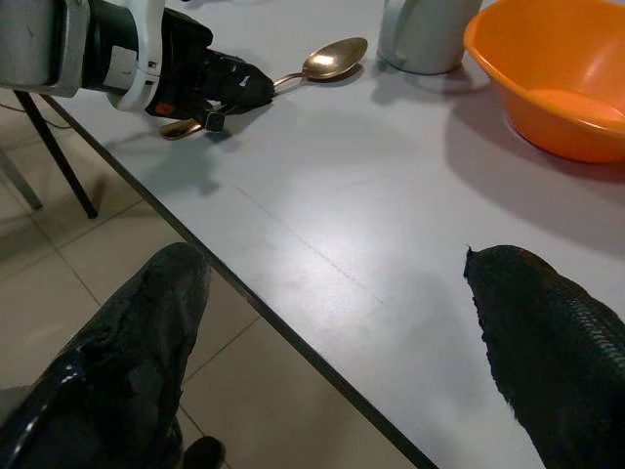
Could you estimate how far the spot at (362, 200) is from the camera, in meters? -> 0.250
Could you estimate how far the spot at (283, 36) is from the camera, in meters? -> 0.377
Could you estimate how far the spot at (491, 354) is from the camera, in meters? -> 0.088
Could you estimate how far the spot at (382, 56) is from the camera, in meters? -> 0.348
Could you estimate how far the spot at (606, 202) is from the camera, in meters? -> 0.247
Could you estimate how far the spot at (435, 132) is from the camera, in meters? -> 0.290
